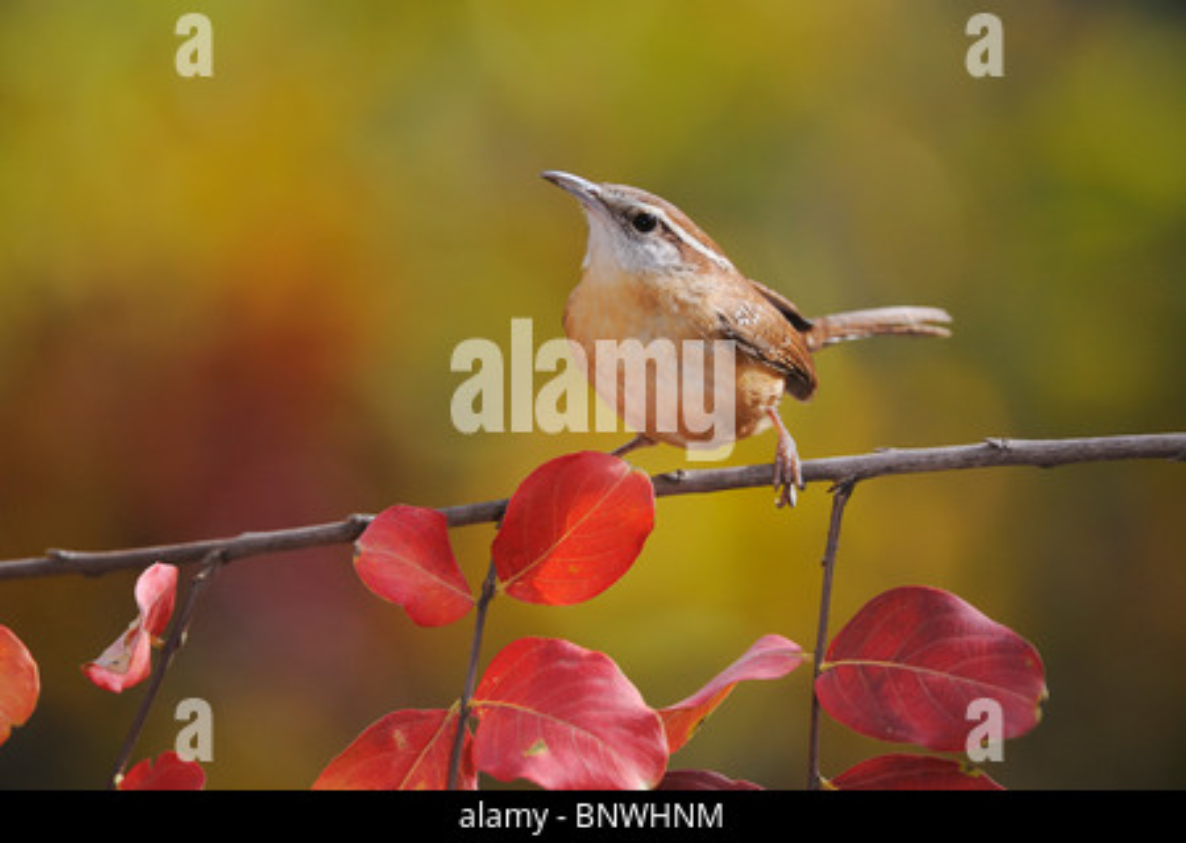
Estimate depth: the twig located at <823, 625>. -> Its depth is about 459 mm.
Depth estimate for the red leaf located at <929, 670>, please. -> Close to 445 mm.
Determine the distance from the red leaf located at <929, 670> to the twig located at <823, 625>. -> Approximately 29 mm.
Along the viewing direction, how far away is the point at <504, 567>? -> The depth is 460 mm.
